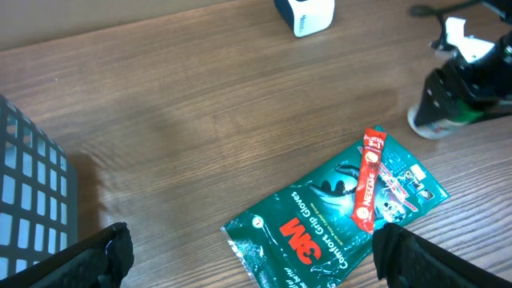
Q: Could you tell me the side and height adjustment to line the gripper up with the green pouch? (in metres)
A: right by 0.055 m / down by 0.185 m
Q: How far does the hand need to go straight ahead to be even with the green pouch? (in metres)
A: 0.169 m
